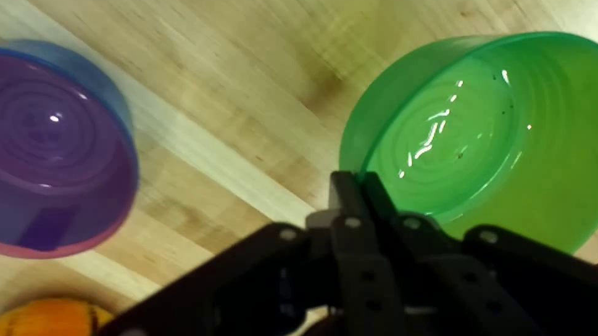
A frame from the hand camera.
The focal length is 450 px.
please estimate depth for the evenly round green bowl at (492, 138)
[centimeters] Reply in plain English.
It's about 21.9 cm away.
Along the viewing direction, how far away is the spot at (531, 322), in centimeters? Reply in plain English.
It's 8.5 cm away.
In this picture, how far from the camera is the spot at (220, 286), in centimeters? Reply in plain English.
9.7 cm.
closest to cam between the spot at (474, 87) and the spot at (76, 37)? Reply in plain English.
The spot at (474, 87) is in front.
Depth of the spot at (411, 152) from the viewer, in centimeters? Reply in plain English.
Maybe 21.5 cm.
What depth would a depth sensor at the camera report for the spot at (60, 22), in centimeters? Reply in plain English.
I'd estimate 23.1 cm.
Please report the distance between the lens and the spot at (552, 258). [centimeters] Reply in plain English.
Approximately 11.4 cm.
